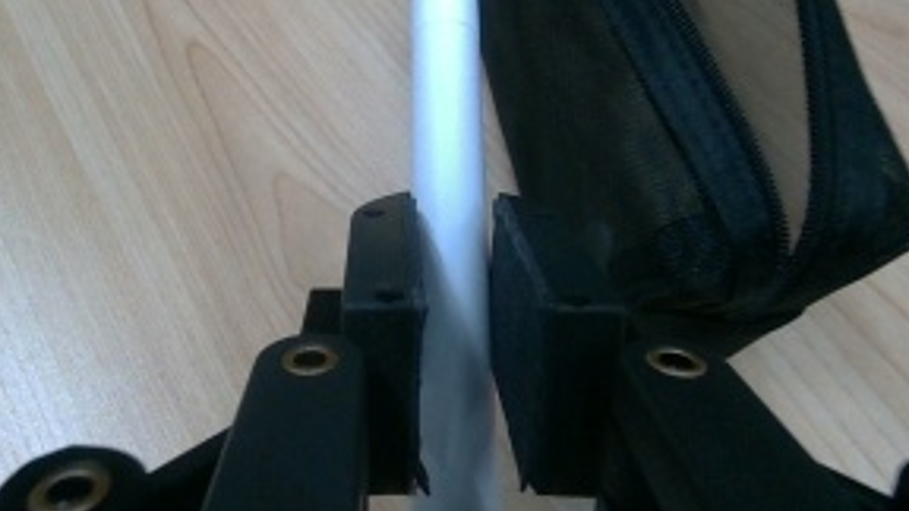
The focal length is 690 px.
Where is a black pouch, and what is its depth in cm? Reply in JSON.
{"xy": [692, 127], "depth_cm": 12.7}
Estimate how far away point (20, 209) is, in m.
0.188
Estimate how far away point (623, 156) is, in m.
0.138
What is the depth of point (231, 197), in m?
0.194
